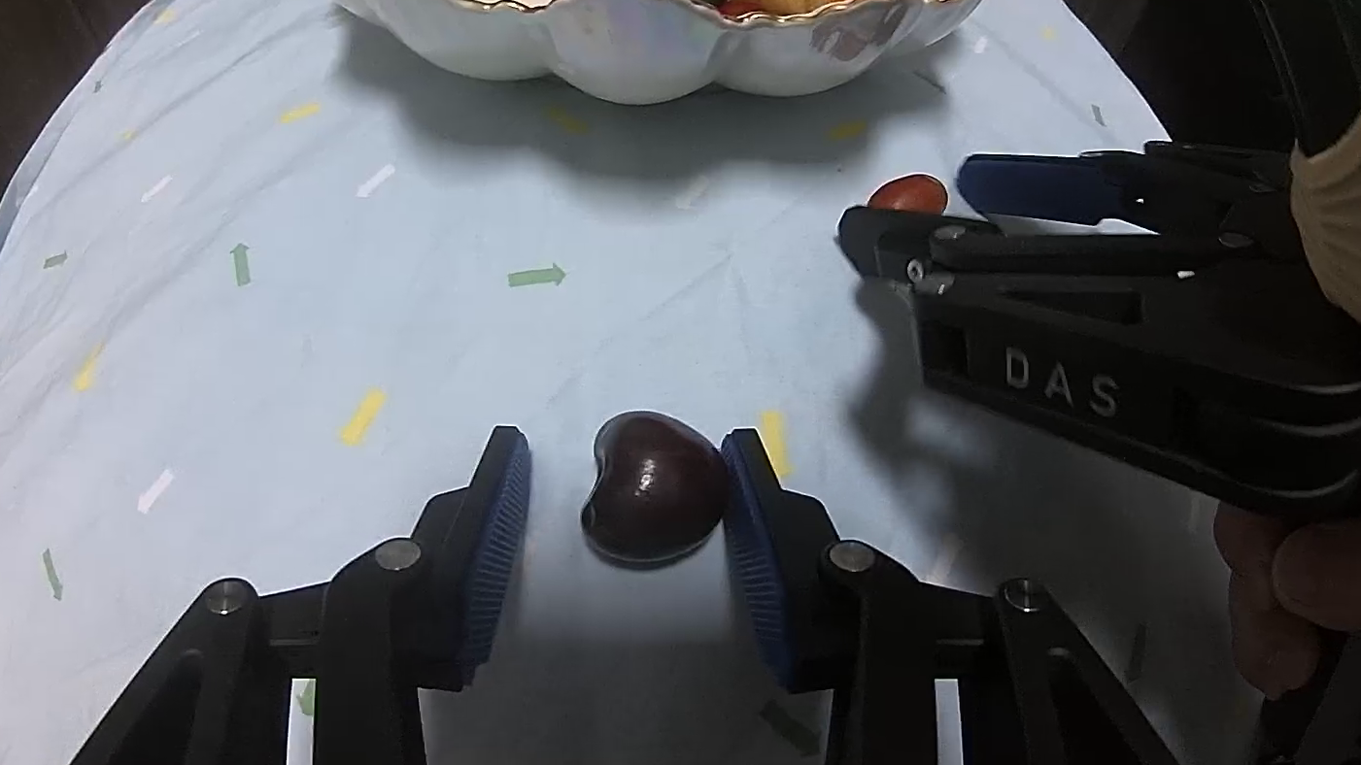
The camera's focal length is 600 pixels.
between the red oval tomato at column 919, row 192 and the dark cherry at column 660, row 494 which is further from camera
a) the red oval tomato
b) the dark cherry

a)

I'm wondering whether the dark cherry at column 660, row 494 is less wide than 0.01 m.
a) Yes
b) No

b)

